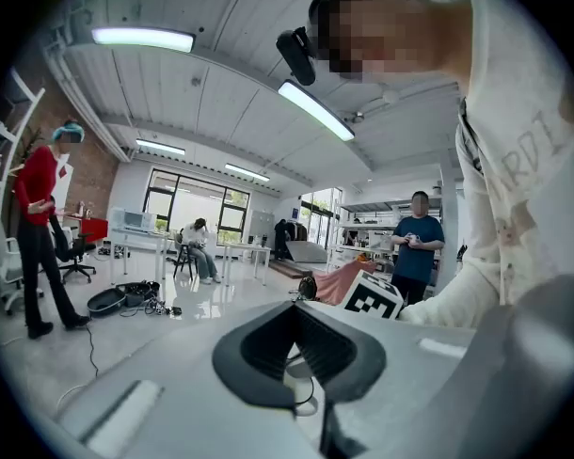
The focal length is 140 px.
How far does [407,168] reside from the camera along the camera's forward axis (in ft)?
6.830

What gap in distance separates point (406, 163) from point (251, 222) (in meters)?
4.502

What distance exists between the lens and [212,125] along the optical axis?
2.161 m

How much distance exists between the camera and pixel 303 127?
2.072m

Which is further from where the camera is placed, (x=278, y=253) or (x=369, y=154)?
(x=278, y=253)

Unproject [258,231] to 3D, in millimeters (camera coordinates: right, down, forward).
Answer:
(-1003, 82, 4883)

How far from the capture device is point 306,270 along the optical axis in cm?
389.7

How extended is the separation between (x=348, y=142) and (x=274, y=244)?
4.095m

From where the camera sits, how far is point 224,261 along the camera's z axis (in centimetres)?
284.8

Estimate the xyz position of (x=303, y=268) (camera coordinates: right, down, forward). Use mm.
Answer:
(490, 1173, 4121)

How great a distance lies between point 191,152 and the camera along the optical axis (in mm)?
3162

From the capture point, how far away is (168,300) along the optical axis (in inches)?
54.00

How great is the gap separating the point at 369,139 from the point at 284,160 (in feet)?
6.395

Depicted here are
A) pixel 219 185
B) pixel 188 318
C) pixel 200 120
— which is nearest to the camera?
pixel 188 318

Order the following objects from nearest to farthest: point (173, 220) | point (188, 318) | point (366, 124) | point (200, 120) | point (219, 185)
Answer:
point (188, 318)
point (366, 124)
point (200, 120)
point (173, 220)
point (219, 185)

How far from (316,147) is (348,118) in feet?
3.086

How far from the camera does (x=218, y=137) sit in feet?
8.346

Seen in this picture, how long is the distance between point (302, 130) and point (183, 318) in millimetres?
3151

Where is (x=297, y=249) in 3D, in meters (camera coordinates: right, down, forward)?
(0.375, 0.706, 4.862)

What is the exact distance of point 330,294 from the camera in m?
1.606

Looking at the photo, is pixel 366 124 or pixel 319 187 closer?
pixel 366 124

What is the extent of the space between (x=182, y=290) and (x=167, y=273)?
804mm

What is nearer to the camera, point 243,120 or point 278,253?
point 243,120
